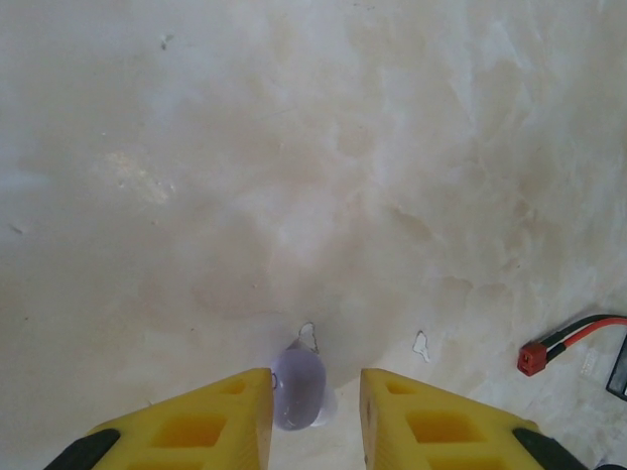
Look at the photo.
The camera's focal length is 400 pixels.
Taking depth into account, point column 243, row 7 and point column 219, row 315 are 68 mm apart.
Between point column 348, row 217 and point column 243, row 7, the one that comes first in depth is point column 243, row 7.
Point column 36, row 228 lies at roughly 71 mm from the camera.
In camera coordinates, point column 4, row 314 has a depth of 71 mm.
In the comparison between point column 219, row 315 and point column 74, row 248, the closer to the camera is point column 74, row 248.
